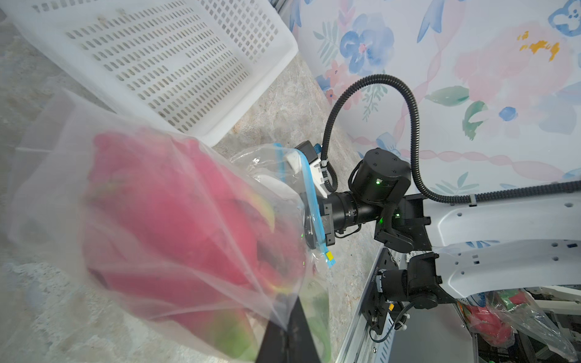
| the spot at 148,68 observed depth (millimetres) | 305 |
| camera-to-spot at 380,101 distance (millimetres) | 619 |
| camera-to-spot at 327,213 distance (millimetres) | 302 |
